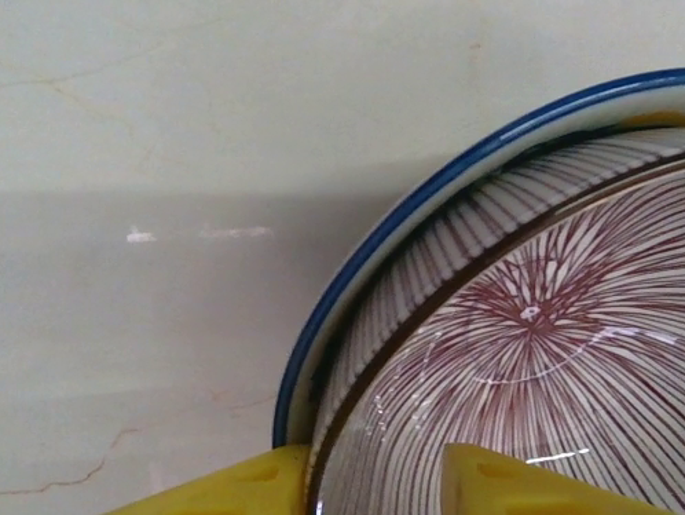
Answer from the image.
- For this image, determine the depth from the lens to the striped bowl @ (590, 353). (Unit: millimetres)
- It's roughly 132 millimetres from the lens.
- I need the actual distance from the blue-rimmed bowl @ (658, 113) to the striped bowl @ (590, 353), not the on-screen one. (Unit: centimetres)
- They're about 7.3 centimetres apart.
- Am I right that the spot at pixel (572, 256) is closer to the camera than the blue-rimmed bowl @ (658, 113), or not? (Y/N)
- N
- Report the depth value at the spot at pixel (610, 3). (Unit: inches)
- 4.5 inches from the camera.
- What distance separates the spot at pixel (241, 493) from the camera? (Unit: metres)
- About 0.073 metres.
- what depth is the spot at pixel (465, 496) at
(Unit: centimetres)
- It's about 7.1 centimetres away.
